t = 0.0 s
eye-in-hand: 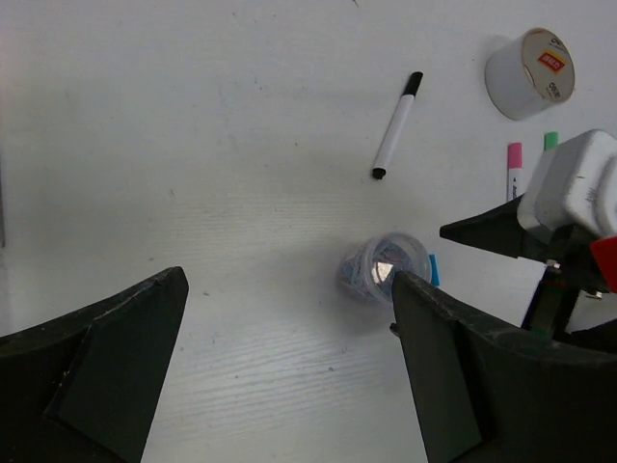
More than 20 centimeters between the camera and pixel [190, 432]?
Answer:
yes
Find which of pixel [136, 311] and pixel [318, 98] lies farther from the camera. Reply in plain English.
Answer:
Pixel [318, 98] is farther.
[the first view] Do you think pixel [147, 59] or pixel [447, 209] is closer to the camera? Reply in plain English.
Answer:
Pixel [147, 59].
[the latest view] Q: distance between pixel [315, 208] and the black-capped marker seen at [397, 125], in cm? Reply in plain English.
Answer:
Straight line: 11.7 centimeters.
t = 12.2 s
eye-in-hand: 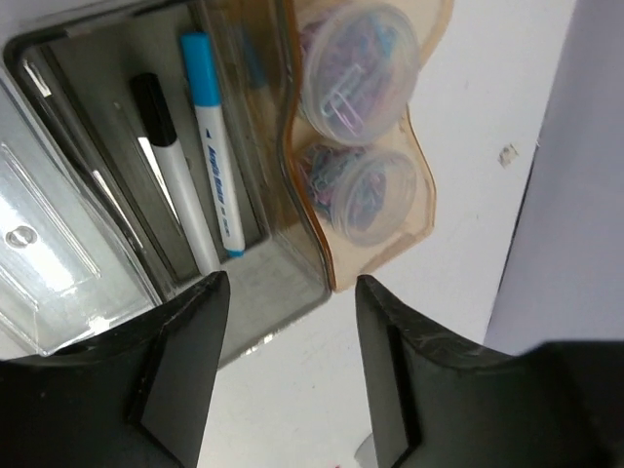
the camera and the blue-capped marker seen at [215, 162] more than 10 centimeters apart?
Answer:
yes
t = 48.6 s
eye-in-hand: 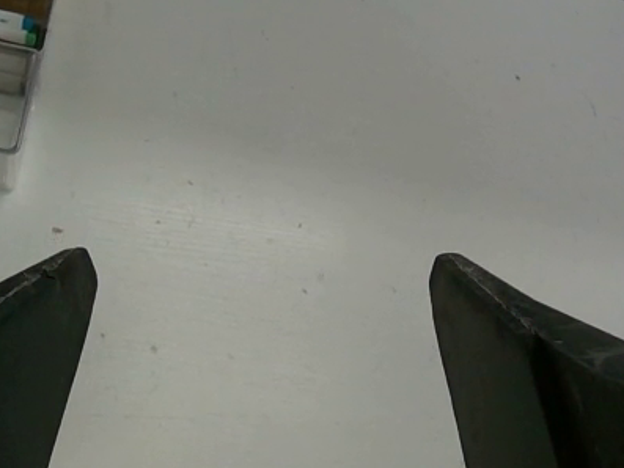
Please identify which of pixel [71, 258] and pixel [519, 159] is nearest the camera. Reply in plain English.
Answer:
Pixel [71, 258] sits closer.
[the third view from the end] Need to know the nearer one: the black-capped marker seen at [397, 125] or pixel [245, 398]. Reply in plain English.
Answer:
I'd say pixel [245, 398].
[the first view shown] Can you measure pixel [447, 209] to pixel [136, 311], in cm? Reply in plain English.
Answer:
Approximately 33.8 centimeters.
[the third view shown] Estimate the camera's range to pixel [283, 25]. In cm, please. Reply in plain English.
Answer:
It's roughly 58.2 centimeters from the lens.
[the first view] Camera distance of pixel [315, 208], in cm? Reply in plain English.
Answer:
32.8 centimeters, roughly.
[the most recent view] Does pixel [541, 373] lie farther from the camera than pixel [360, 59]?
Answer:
no
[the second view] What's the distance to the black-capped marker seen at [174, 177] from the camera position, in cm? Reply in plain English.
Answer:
The depth is 18.7 centimeters.
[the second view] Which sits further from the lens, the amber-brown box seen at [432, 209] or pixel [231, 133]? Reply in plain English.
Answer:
The amber-brown box seen at [432, 209], by depth.
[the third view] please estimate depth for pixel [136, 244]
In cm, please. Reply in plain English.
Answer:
Its depth is about 44.0 centimeters.
